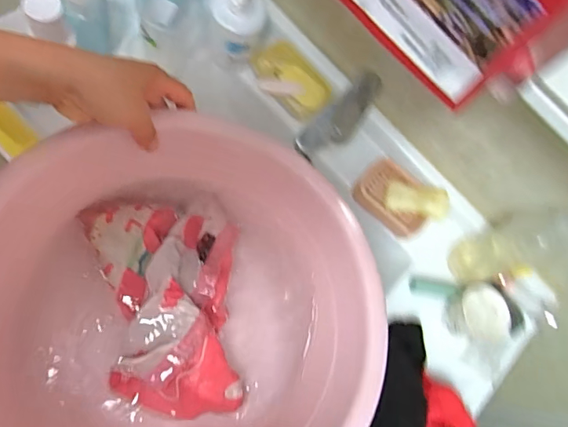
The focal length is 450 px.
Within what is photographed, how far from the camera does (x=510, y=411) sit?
99.2 centimetres

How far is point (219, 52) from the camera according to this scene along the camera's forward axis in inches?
28.52

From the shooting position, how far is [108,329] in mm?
479

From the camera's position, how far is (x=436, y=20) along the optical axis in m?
0.400

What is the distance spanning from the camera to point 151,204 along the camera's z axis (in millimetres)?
504

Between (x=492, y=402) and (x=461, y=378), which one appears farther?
(x=492, y=402)

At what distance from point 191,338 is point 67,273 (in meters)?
0.141

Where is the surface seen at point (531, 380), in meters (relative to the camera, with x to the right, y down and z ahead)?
(0.515, 0.347, 0.946)

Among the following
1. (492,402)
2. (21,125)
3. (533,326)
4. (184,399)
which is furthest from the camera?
(492,402)

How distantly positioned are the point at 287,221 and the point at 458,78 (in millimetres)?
231

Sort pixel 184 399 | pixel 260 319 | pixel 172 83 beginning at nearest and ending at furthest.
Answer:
pixel 172 83, pixel 184 399, pixel 260 319

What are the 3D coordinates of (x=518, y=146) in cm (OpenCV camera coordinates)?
(31.3, -9.0, 60.8)

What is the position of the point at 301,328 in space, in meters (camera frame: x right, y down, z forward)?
(0.021, 0.136, 0.536)

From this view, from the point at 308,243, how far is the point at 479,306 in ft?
0.905

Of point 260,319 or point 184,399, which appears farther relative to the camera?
point 260,319

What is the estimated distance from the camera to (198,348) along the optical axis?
483 mm

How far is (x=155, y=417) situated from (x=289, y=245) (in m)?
0.238

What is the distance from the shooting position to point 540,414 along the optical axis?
0.937 metres

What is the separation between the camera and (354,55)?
704 millimetres

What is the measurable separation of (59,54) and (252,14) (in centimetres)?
35.4

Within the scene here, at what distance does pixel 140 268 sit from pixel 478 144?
483mm

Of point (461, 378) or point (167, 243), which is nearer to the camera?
point (167, 243)

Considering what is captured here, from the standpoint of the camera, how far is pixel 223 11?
0.633m
